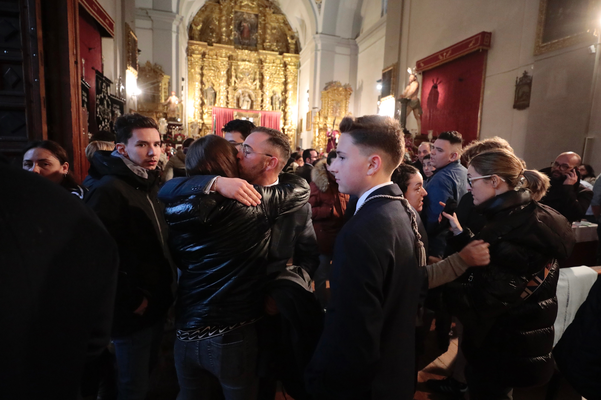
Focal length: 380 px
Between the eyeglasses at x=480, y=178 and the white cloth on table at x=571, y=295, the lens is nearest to the eyeglasses.
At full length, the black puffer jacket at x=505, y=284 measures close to 81 centimetres.
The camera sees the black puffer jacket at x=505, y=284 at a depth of 152 centimetres.
